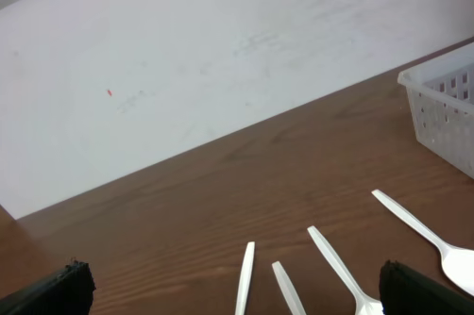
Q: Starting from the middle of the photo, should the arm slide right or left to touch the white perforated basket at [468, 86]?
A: right
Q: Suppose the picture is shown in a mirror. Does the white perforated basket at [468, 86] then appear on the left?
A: yes
